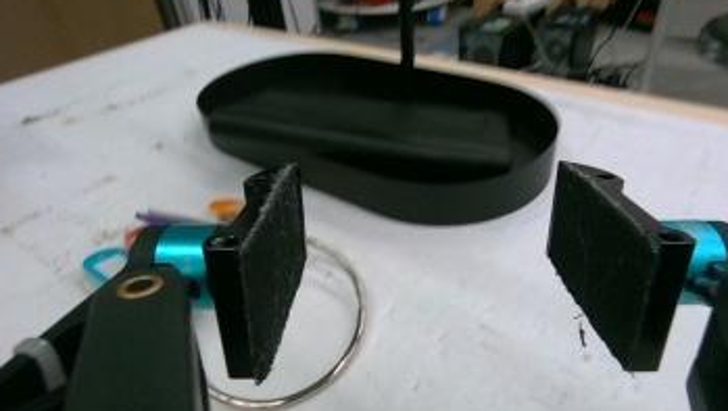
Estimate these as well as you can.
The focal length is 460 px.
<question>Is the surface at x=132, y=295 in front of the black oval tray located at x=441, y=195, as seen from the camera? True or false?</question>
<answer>True.</answer>
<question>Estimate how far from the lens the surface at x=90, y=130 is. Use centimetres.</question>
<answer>The surface at x=90, y=130 appears at a camera distance of 42.2 cm.</answer>
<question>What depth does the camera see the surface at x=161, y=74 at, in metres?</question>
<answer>The camera is separated from the surface at x=161, y=74 by 0.528 m.</answer>
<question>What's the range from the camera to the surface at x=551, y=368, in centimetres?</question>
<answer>From the lens, the surface at x=551, y=368 is about 18.1 cm away.</answer>
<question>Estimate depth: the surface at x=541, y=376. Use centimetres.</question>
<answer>The z-distance from the camera to the surface at x=541, y=376 is 17.9 cm.</answer>
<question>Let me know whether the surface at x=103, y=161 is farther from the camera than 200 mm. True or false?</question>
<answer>True.</answer>
